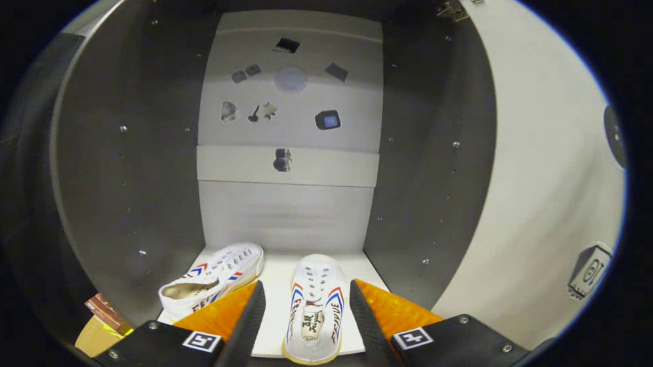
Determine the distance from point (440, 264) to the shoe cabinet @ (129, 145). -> I'd say 36.2cm.
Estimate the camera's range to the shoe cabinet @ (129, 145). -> I'd say 15.3cm.
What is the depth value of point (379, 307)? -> Maybe 10.0cm.
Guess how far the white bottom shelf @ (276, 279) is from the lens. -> 31.4cm or so.
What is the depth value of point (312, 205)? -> The depth is 39.7cm.
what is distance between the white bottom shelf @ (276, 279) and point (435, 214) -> I'd say 26.2cm.
